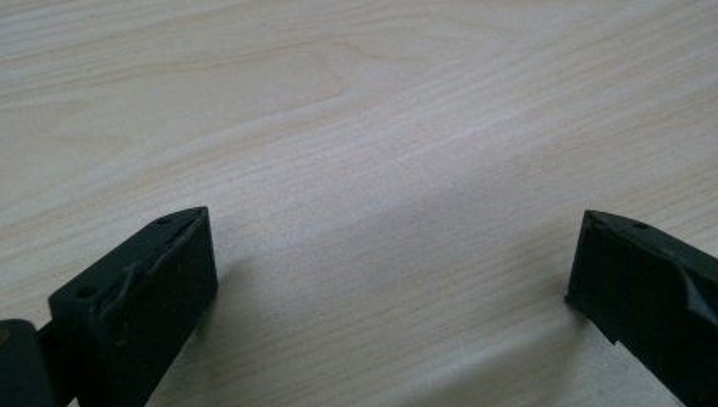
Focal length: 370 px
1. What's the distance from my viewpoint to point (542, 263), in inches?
4.0 in
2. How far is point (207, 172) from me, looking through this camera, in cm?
11.5 cm
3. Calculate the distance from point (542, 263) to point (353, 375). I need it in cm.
6.0 cm
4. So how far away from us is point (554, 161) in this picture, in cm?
11.6 cm
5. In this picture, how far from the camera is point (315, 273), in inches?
4.0 in
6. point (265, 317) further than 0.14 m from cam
Nope
